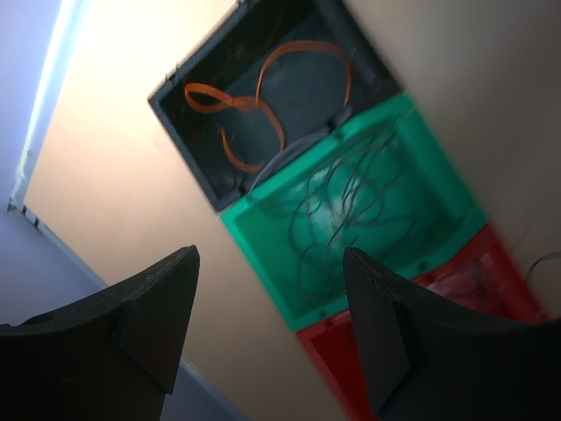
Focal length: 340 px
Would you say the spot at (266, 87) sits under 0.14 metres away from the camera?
no
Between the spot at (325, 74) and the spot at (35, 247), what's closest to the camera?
spot at (325, 74)
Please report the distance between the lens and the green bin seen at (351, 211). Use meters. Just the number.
0.332
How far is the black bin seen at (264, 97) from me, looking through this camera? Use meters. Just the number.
0.340
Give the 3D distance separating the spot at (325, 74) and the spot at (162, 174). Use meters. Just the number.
0.219
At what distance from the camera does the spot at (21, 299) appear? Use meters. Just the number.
0.451
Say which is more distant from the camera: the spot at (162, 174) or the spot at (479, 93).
spot at (162, 174)
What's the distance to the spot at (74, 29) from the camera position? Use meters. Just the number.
0.413
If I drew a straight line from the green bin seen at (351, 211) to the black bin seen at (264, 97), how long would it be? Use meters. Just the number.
0.142
